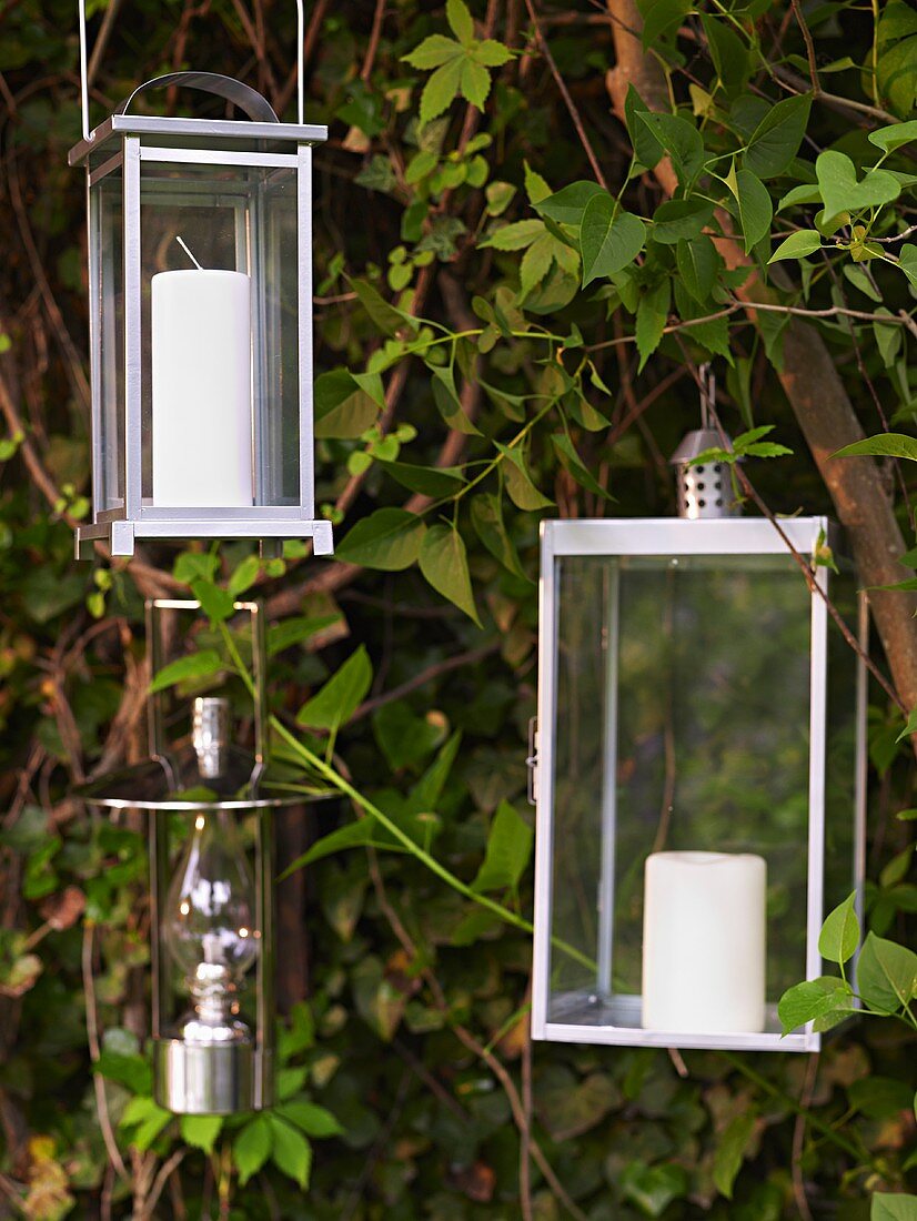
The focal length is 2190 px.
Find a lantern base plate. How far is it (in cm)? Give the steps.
Pixel: (200, 527)
Edge pixels: (76, 535), (330, 530)
Span in pixels = sqrt((330 - 76)^2 + (535 - 530)^2) = 254 px
Actual span: about 14.9 cm
Distance = focal length * actual span / span in pixels = 2190 * 14.9 / 254 = 128.5 cm
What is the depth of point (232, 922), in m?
1.785
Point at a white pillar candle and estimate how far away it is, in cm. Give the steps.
Pixel: (203, 389)
Edge pixels: (200, 271), (203, 505)
Span in pixels = sqrt((203 - 200)^2 + (505 - 271)^2) = 234 px
Actual span: about 14.0 cm
Distance = focal length * actual span / span in pixels = 2190 * 14.0 / 234 = 131.0 cm
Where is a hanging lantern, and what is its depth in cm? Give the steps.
Pixel: (692, 776)
Edge pixels: (672, 1045), (716, 439)
Span in pixels = sqrt((716 - 672)^2 + (1045 - 439)^2) = 608 px
Actual span: about 45.0 cm
Distance = focal length * actual span / span in pixels = 2190 * 45.0 / 608 = 162.1 cm
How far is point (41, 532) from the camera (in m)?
2.080
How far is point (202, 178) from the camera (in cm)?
132.2
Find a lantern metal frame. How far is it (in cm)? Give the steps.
Pixel: (542, 762)
Edge pixels: (637, 1045), (714, 521)
Span in pixels = sqrt((714 - 637)^2 + (1045 - 521)^2) = 530 px
Actual span: about 38.3 cm
Distance = focal length * actual span / span in pixels = 2190 * 38.3 / 530 = 158.3 cm
